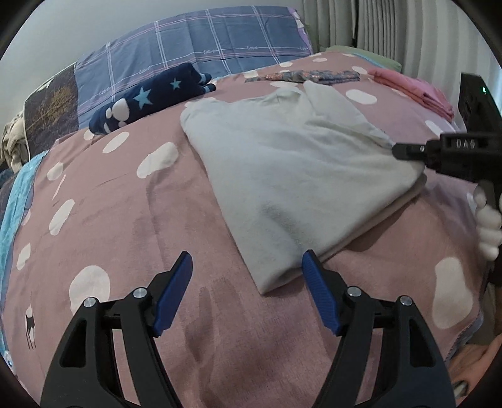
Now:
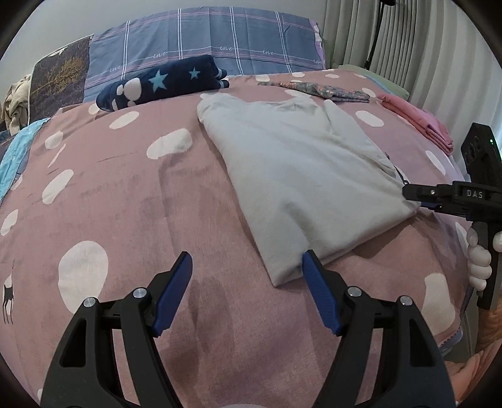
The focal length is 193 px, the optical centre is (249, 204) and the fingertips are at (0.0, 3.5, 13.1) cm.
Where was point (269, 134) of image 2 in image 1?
[252, 132]
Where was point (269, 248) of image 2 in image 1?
[252, 255]
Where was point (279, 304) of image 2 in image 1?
[265, 314]
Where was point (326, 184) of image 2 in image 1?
[313, 174]
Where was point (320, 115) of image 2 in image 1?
[304, 102]
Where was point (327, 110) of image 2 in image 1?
[308, 95]
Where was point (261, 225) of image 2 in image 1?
[241, 232]
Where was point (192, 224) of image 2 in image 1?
[180, 238]
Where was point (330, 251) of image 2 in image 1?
[323, 249]
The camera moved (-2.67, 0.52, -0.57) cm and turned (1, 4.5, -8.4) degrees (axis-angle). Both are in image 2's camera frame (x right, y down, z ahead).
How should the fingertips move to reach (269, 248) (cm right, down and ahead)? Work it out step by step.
Same point in image 1: (252, 255)
Lens distortion: small
Without the rotation = (252, 255) rotated by (-1, -4.5, 8.4) degrees = (229, 258)
Shift in x = 229 - 269 = -40 px
Pixels from centre = 229 - 249 = -20 px
Depth = (focal length * move right - pixels from centre * move ahead) / shift = (193 * (-2.67) - (-20) * (-0.57)) / (-40) = (-515.31 - 11.4) / (-40) = -526.71 / (-40) = 13.2 cm
Right of the camera = (x - centre x) * depth / focal length = (269 - 249) * 13.2 / 193 = 1.4 cm
Down from the camera = (y - centre y) * depth / focal length = (248 - 204) * 13.2 / 193 = 3.0 cm
Offset = (right, down, depth) - fingertips = (1.4, 3.0, 13.2) - (0.0, 3.5, 13.1) = (1.4, -0.5, 0.1) cm
Would the fingertips close on that exact spot? yes
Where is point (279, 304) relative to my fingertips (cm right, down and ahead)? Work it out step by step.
Same point in image 1: (265, 314)
Lens distortion: significant, but it mostly cancels in the depth
Without the rotation = (265, 314) rotated by (-1, -4.5, 8.4) degrees = (233, 319)
Shift in x = 233 - 279 = -46 px
Pixels from centre = 233 - 249 = -16 px
Depth = (focal length * move right - pixels from centre * move ahead) / shift = (193 * (-2.67) - (-16) * (-0.57)) / (-46) = (-515.31 - 9.12) / (-46) = -524.43 / (-46) = 11.4 cm
Right of the camera ≈ 2.0 cm
Down from the camera ≈ 6.6 cm
Offset = (right, down, depth) - fingertips = (2.0, 6.6, 11.4) - (0.0, 3.5, 13.1) = (2.0, 3.1, -1.7) cm
Would the fingertips close on that exact spot? no
